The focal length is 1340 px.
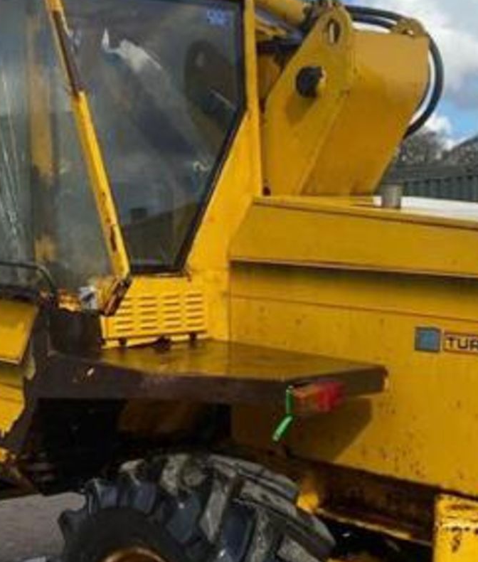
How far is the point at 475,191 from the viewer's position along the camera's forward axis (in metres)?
20.8

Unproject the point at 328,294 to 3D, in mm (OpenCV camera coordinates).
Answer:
(304, 45, 4562)

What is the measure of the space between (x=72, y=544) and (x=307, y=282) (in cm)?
120

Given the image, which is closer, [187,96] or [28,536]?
[187,96]

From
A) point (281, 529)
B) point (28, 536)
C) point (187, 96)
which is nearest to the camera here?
point (281, 529)

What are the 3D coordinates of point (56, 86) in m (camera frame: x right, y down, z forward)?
(-0.63, -0.67, 4.64)

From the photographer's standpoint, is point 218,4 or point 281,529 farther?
point 218,4

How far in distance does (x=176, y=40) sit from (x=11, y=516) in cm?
458

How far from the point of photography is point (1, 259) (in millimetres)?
4869

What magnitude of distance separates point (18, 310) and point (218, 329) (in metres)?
0.72

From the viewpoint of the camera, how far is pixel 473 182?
20.8 m

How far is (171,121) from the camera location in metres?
4.80

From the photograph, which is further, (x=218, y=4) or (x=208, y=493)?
(x=218, y=4)

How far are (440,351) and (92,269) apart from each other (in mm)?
1207

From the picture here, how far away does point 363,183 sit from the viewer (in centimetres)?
517

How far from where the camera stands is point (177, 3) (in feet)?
16.1

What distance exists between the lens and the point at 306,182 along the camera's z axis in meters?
4.93

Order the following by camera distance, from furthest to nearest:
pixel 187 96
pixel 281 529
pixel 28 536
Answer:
pixel 28 536
pixel 187 96
pixel 281 529

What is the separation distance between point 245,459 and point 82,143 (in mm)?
1262

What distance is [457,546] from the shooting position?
4.00 m

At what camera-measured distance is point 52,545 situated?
7.86 m

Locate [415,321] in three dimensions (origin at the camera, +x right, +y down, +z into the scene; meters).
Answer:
(0.56, 0.13, 4.32)

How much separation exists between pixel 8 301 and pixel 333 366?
126 cm
